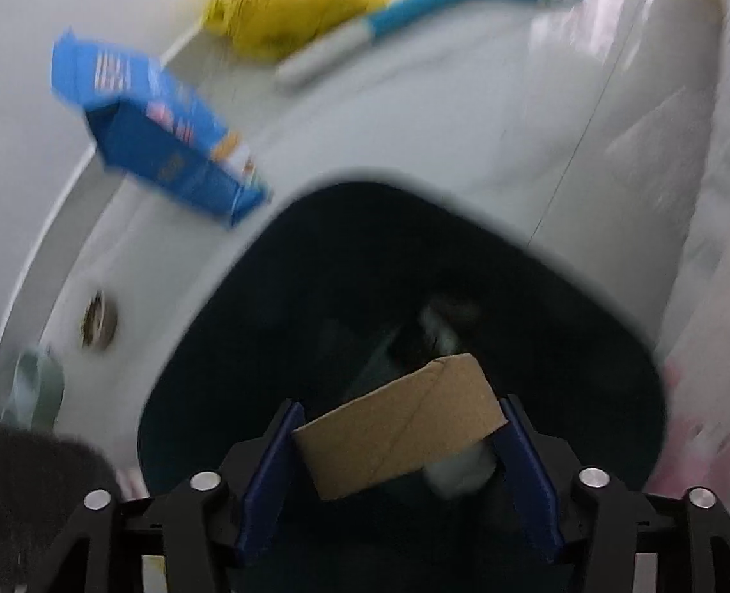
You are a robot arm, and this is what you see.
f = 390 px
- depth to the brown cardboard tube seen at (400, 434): 8.6 cm
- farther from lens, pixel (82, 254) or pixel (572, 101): Pixel (82, 254)
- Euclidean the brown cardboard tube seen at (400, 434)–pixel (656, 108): 66.6 cm
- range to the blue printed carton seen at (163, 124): 35.1 cm
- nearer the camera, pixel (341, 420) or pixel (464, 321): Pixel (341, 420)
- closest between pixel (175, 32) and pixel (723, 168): Pixel (723, 168)
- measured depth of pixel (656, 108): 44.5 cm
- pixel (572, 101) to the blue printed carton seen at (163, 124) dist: 55.2 cm
